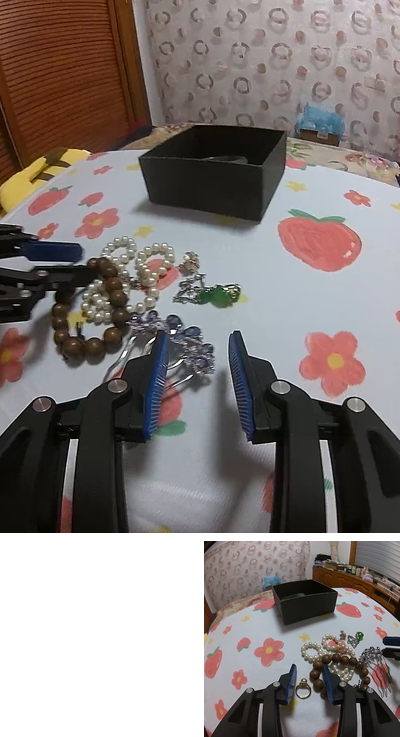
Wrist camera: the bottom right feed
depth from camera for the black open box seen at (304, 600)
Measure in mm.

164

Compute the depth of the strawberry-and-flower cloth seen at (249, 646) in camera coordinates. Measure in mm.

159

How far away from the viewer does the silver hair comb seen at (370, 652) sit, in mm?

123

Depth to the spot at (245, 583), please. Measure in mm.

1380

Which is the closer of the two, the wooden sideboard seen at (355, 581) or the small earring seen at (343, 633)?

small earring

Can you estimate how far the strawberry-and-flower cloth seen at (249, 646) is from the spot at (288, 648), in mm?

79

